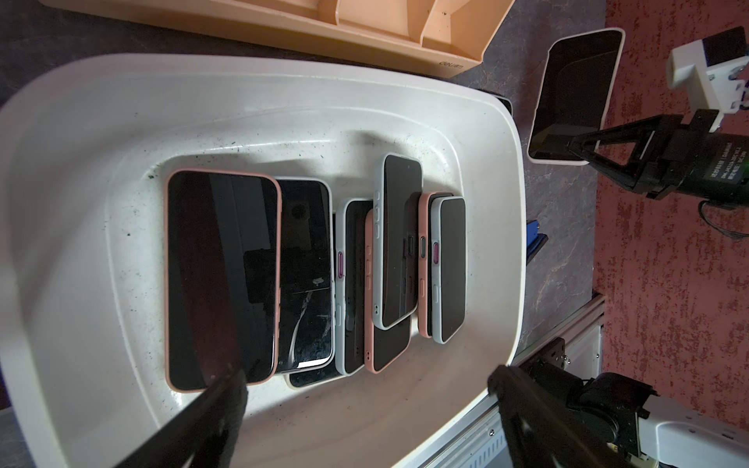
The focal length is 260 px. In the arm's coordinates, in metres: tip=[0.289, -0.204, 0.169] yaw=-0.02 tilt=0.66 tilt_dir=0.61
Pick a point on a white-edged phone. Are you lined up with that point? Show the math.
White-edged phone: pixel (448, 207)
Going straight down, the gripper lands at: (284, 286)
Error right in the picture ≈ 0.170 m
Error up in the picture ≈ 0.056 m
Picture right, in the arm's axes = (cos(yaw), sin(yaw)) = (cos(-0.02), sin(-0.02)) = (1.000, -0.020)
Picture up, in the arm's axes = (-sin(yaw), cos(yaw)) = (0.020, 1.000)
Move = error right × picture right + error up × picture up = 0.170 × (1.000, -0.020) + 0.056 × (0.020, 1.000) = (0.171, 0.053) m
Target = tip + move = (0.289, -0.204) + (0.171, 0.053) = (0.460, -0.151) m
Length of the move = √(0.171² + 0.053²) = 0.179 m
Lined up (within 0.02 m)? 0.179 ≥ 0.02, so no
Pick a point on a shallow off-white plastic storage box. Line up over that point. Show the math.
Shallow off-white plastic storage box: pixel (115, 119)
Going straight down, the gripper lands at: (284, 286)
Error right in the picture ≈ -0.085 m
Error up in the picture ≈ 0.100 m
Picture right, in the arm's axes = (cos(yaw), sin(yaw)) = (cos(-0.02), sin(-0.02)) = (1.000, -0.020)
Picture up, in the arm's axes = (-sin(yaw), cos(yaw)) = (0.020, 1.000)
Move = error right × picture right + error up × picture up = -0.085 × (1.000, -0.020) + 0.100 × (0.020, 1.000) = (-0.083, 0.102) m
Target = tip + move = (0.289, -0.204) + (-0.083, 0.102) = (0.206, -0.102) m
Length of the move = √((-0.083)² + 0.102²) = 0.132 m
Lined up already (within 0.02 m)? 0.132 ≥ 0.02, so no
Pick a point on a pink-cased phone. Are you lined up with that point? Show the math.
Pink-cased phone: pixel (427, 197)
Going straight down, the gripper lands at: (284, 286)
Error right in the picture ≈ 0.143 m
Error up in the picture ≈ 0.066 m
Picture right, in the arm's axes = (cos(yaw), sin(yaw)) = (cos(-0.02), sin(-0.02)) = (1.000, -0.020)
Picture up, in the arm's axes = (-sin(yaw), cos(yaw)) = (0.020, 1.000)
Move = error right × picture right + error up × picture up = 0.143 × (1.000, -0.020) + 0.066 × (0.020, 1.000) = (0.144, 0.063) m
Target = tip + move = (0.289, -0.204) + (0.144, 0.063) = (0.433, -0.141) m
Length of the move = √(0.144² + 0.063²) = 0.157 m
Lined up (within 0.02 m)? 0.157 ≥ 0.02, so no
